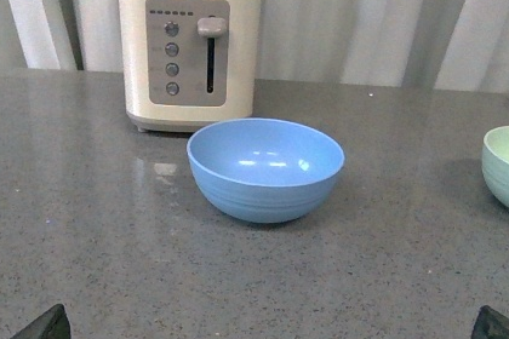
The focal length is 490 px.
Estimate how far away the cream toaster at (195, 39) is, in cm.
51.9
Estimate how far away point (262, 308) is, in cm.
33.0
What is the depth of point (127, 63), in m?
0.526
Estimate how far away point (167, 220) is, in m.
0.418
